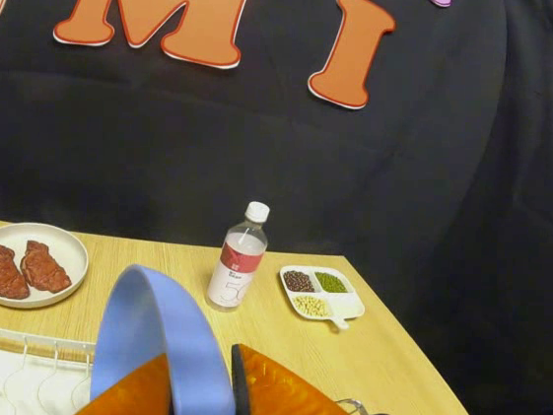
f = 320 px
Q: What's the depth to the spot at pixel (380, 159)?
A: 29.5 in
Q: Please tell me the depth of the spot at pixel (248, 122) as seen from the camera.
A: 23.7 in
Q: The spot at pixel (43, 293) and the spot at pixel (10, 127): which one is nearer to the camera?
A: the spot at pixel (43, 293)
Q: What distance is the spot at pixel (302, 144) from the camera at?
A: 26.1 in
